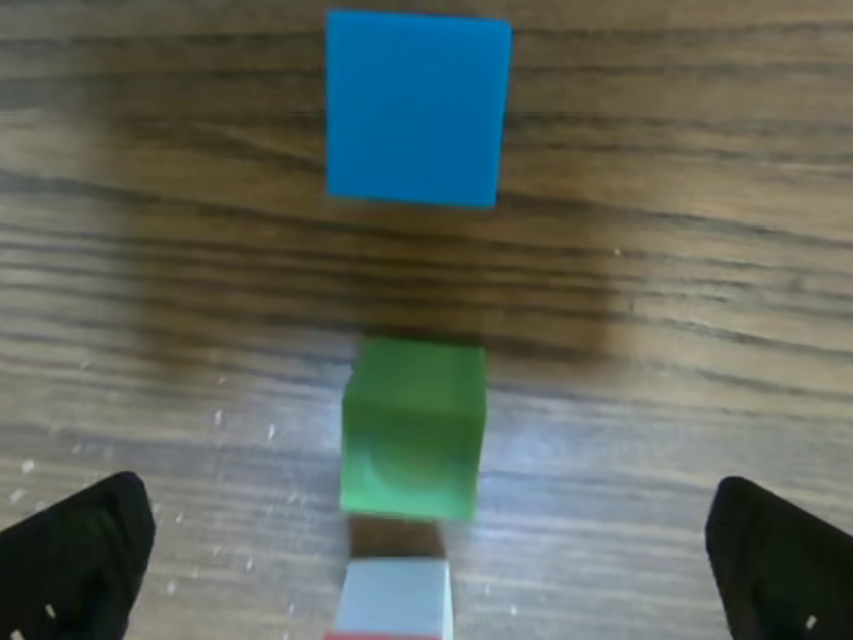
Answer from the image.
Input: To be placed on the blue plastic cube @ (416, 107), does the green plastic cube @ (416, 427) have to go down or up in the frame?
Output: up
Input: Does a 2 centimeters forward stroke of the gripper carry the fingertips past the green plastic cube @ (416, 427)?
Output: yep
